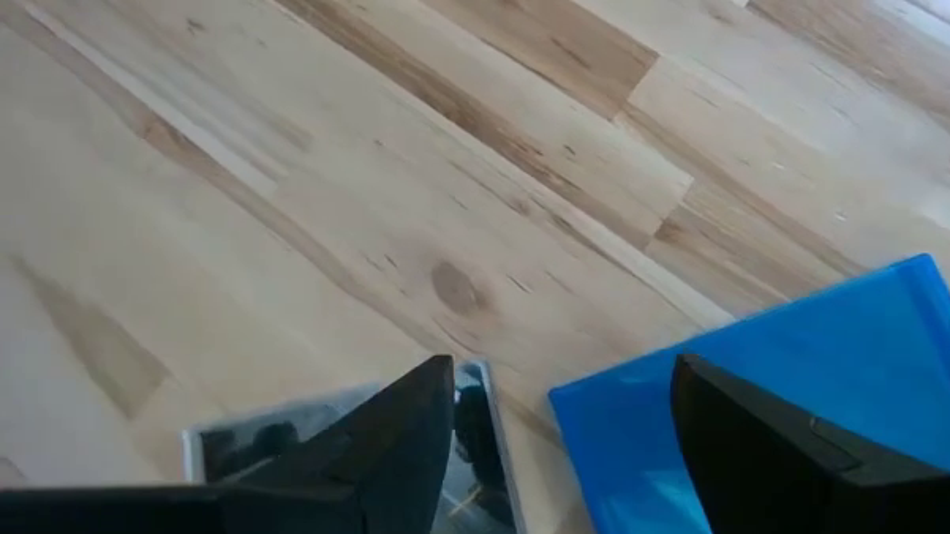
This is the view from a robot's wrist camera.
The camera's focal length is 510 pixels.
(1) In which direction and by how much should the end effector translate sideways to align with the blue case @ (865, 353)? (Unit: inches) No need to be exact.
Solution: 5 to the right
(2) Still short of the blue case @ (865, 353) after the jaws advance 8 inches straight ahead? Write 1 for yes and 0 for no.
Solution: 0
